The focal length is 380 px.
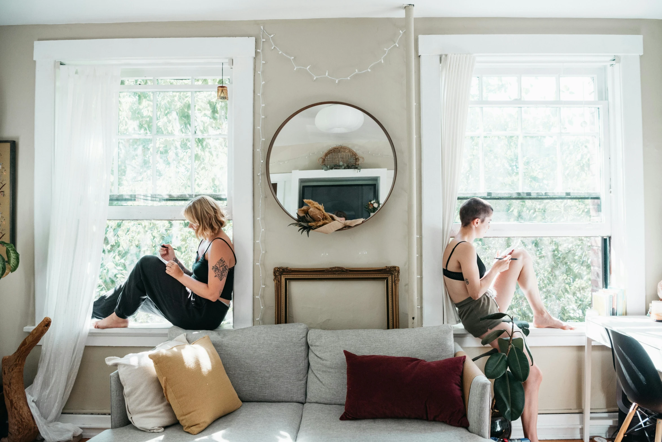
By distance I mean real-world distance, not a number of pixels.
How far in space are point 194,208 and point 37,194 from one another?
117 centimetres

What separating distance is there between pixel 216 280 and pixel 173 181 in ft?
2.70

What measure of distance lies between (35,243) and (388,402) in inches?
99.6

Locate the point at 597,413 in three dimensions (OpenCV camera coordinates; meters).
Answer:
(1.80, 1.30, 2.59)

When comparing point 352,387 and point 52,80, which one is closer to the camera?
point 352,387

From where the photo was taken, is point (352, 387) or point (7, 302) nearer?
point (352, 387)

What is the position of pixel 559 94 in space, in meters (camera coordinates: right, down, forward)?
(1.62, -0.90, 2.72)

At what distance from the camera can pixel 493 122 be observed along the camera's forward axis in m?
2.72

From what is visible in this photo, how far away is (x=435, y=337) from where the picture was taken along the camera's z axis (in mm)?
2213

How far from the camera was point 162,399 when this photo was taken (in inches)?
76.0

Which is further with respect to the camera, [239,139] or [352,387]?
[239,139]

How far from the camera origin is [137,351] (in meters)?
2.60

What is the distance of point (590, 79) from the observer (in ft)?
9.02

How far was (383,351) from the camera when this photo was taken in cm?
217

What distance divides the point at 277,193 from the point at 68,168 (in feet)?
4.68

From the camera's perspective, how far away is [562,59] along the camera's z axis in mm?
2680

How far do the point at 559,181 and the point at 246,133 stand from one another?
2204 millimetres

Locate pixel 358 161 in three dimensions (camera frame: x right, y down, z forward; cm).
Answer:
(18, -39, 253)

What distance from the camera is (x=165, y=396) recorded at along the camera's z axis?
74.3 inches

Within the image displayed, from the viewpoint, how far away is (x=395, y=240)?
260cm

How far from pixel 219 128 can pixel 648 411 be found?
3067 mm
